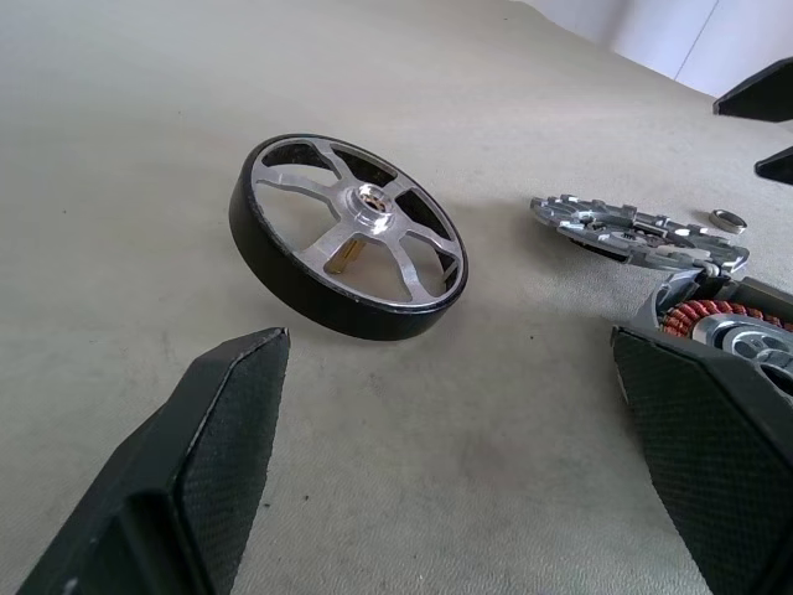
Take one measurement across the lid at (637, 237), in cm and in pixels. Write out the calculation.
Actual size ≈ 8.4 cm
Endpoints: (531, 206), (740, 267)
Size in the image = √((740 − 531)² + (267 − 206)²) = 218 px
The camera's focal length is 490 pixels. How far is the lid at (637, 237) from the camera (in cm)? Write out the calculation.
Depth = focal length × actual size / size in the image = 490 × 8.4 / 218 = 18.9 cm
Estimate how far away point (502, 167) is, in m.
0.276
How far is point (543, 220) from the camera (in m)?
0.208
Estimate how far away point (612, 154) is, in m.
0.327
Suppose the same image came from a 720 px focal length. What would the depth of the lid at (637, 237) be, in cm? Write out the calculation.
Depth = focal length × actual size / size in the image = 720 × 8.4 / 218 = 27.7 cm
